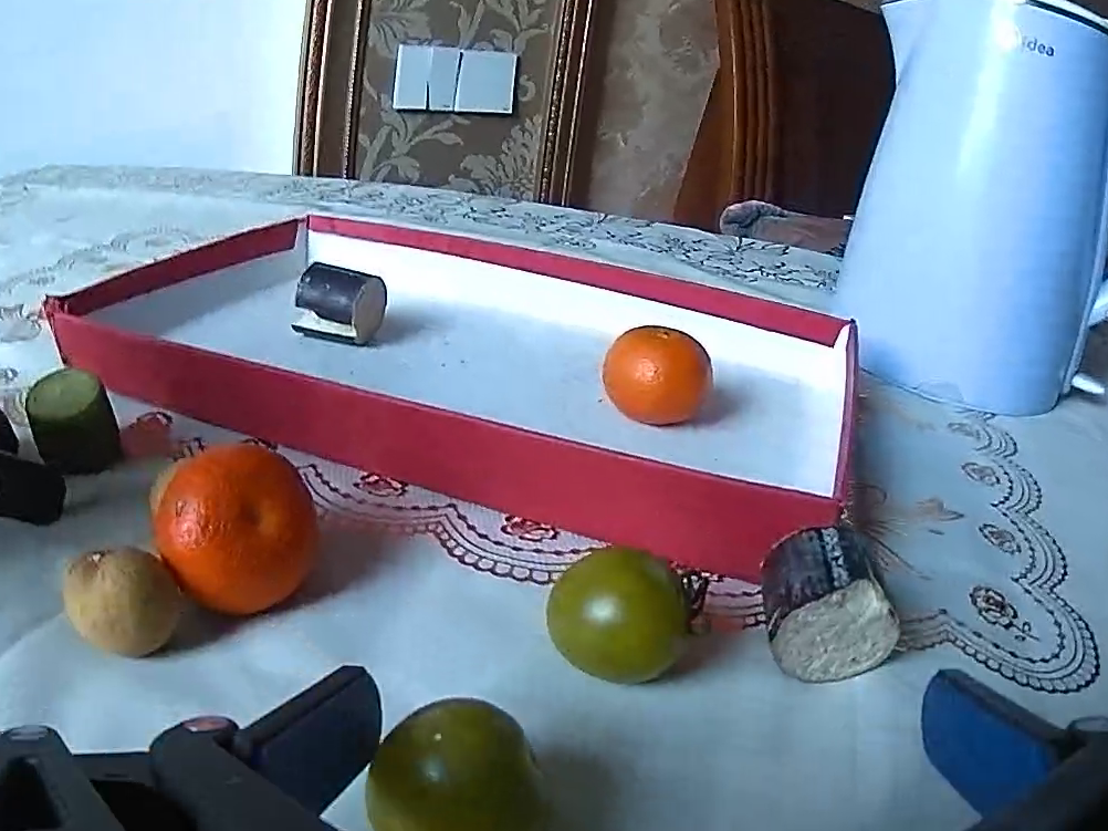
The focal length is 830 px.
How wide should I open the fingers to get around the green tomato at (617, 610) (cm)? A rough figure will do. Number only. 3
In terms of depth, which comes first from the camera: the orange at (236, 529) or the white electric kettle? orange
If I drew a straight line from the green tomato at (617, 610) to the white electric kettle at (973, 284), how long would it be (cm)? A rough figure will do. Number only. 31
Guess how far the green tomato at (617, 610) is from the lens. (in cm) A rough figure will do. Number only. 19
